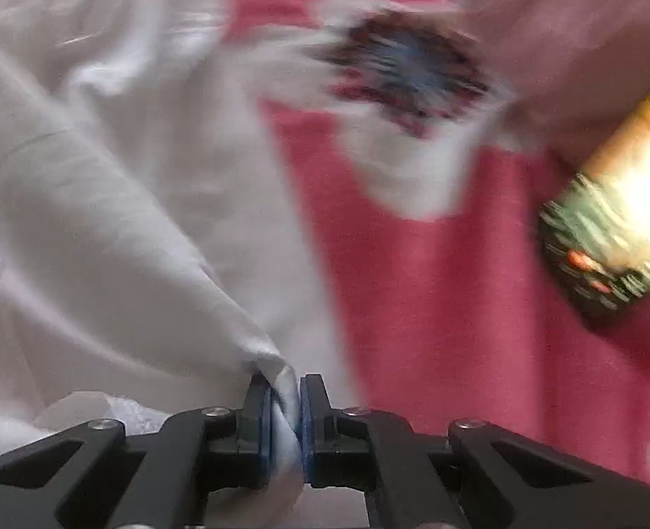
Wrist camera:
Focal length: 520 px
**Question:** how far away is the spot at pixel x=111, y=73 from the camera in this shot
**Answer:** 10 inches

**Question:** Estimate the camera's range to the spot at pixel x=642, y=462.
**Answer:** 8 inches

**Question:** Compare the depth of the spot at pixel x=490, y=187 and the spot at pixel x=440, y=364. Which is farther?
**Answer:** the spot at pixel x=490, y=187

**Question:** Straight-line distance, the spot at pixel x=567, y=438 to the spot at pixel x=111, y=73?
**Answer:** 11 inches

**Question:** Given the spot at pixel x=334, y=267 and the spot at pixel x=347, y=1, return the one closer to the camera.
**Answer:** the spot at pixel x=334, y=267

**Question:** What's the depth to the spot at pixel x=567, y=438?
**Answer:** 8 inches

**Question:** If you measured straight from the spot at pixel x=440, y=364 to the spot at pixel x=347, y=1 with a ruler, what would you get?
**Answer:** 12 inches

